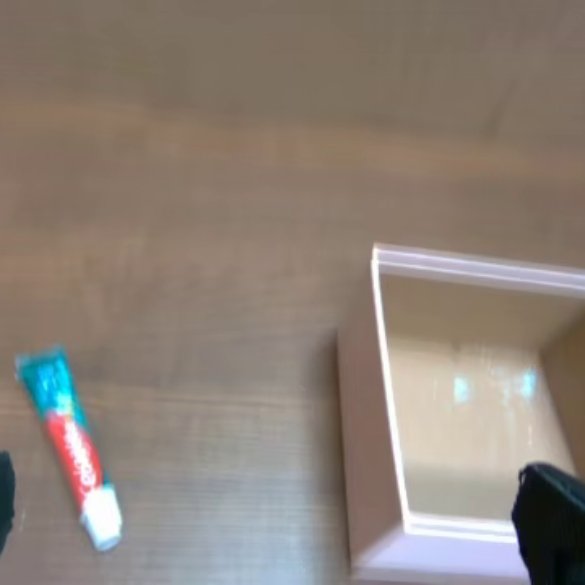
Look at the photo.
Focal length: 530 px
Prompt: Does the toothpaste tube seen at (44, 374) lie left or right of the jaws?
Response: left

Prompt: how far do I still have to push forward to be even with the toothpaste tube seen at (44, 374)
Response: 0.240 meters

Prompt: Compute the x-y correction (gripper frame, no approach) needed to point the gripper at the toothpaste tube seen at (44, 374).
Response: 0.154 meters left and 0.145 meters down

